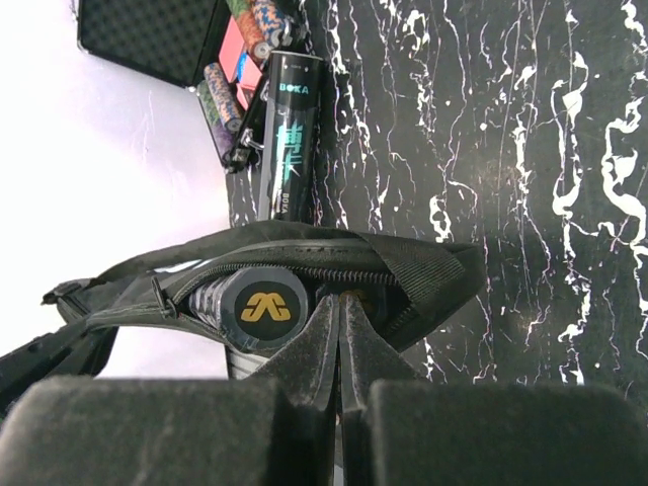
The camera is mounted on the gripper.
> Depth to the spot at pixel (x=233, y=164), please. No need to be exact.
764 mm.
> quick check: the spot at pixel (x=243, y=200) or the spot at pixel (x=402, y=339) closer to cam?
The spot at pixel (x=402, y=339).
> How far does the spot at pixel (x=273, y=22) lie from the point of view of this shot? No need to be exact.
600 mm.
